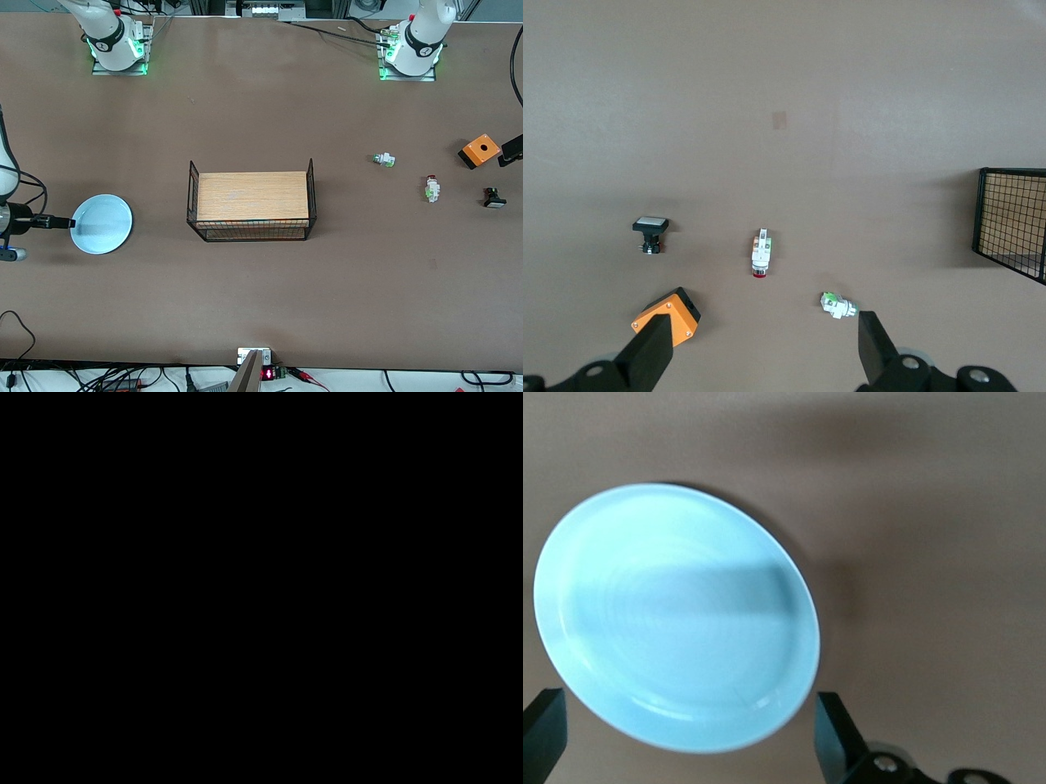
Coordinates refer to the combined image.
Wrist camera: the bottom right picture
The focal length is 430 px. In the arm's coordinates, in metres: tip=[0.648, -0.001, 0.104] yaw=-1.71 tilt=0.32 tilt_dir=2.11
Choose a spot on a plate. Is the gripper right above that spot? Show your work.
Plate: pixel (676, 634)
Where the gripper would land: (745, 593)
Gap right in the image ≈ -0.047 m
Gap up in the image ≈ -0.035 m
Image right, in the arm's axes = (cos(yaw), sin(yaw)) = (cos(-1.71), sin(-1.71)) = (-0.139, -0.990)
Image up, in the arm's axes = (-sin(yaw), cos(yaw)) = (0.990, -0.139)
Move = gap right × image right + gap up × image up = -0.047 × (-0.139, -0.990) + (-0.035) × (0.990, -0.139) = (-0.028, 0.051) m
New position = tip + move = (0.648, -0.001) + (-0.028, 0.051) = (0.620, 0.050) m
Length of the move = √((-0.028)² + 0.051²) = 0.058 m
Lined up (within 0.02 m)? 0.058 ≥ 0.02, so no
